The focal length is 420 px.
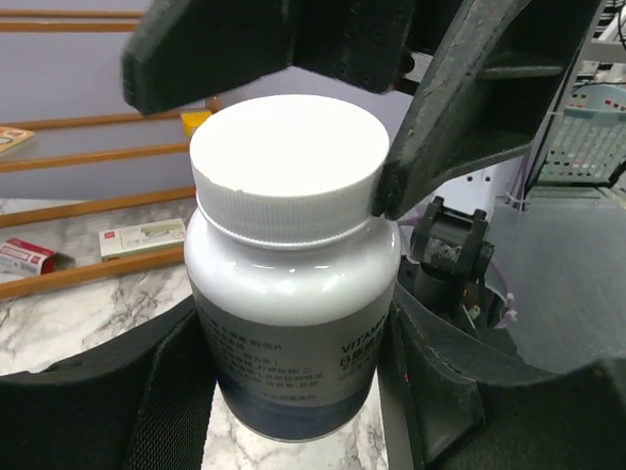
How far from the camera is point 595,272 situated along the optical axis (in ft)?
2.057

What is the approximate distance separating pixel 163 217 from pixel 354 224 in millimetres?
635

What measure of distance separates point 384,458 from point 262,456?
0.110 meters

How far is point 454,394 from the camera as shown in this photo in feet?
0.203

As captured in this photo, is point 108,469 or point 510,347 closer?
point 108,469

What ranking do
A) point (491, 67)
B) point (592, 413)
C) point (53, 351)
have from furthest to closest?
1. point (53, 351)
2. point (491, 67)
3. point (592, 413)

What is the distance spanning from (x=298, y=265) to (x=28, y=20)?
540 millimetres

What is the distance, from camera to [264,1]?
0.115 meters

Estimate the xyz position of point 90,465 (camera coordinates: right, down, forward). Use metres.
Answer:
(-0.033, 0.034, 0.062)

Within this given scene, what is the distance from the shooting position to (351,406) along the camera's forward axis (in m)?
0.114

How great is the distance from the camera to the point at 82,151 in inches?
20.47

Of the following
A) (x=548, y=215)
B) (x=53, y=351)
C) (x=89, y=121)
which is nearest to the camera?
(x=53, y=351)

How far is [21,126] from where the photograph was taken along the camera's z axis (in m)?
0.555

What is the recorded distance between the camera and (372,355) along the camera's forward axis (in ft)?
0.351

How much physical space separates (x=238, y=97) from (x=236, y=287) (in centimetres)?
64.9

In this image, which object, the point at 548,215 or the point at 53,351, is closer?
the point at 53,351

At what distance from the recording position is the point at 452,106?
0.076 meters

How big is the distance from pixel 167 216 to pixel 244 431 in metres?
0.386

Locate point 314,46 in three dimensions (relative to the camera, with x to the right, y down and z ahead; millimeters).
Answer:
(1, -67, 148)

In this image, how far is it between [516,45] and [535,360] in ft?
1.510

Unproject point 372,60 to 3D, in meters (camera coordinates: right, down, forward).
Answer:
(0.020, -0.059, 0.141)

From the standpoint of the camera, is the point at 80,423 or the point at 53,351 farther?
the point at 53,351

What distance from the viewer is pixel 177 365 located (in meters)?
0.093
